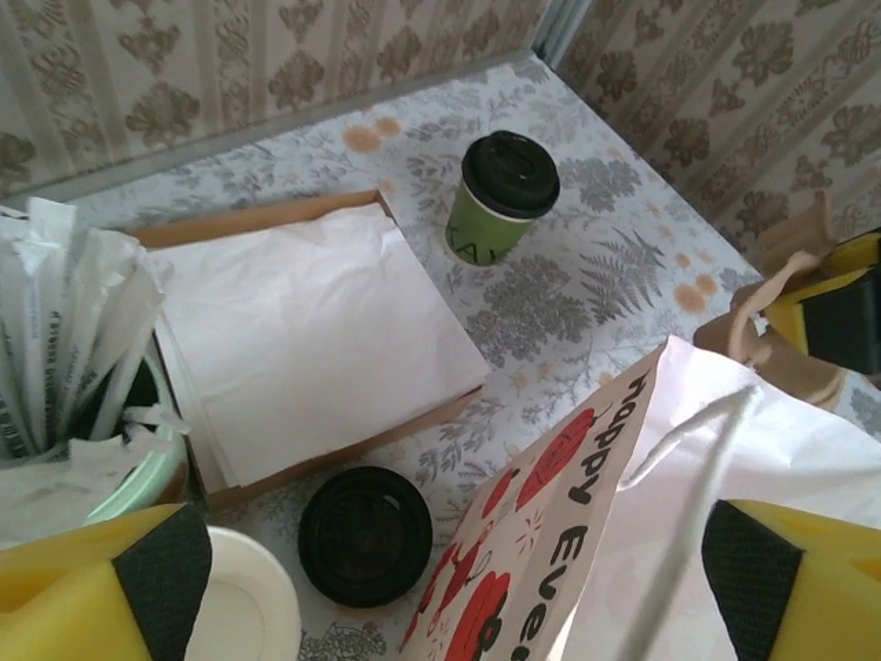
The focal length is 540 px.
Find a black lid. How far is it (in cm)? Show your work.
Pixel: (365, 526)
Edge pixels: (365, 467), (365, 606)
Size in the image = 606 - 467 = 139 px
Physical size ~ 8.9 cm
Depth = focal length * physical size / size in the image = 540 * 8.9 / 139 = 34.6 cm
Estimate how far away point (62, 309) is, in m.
0.22
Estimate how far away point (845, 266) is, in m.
0.33
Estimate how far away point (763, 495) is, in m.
0.25
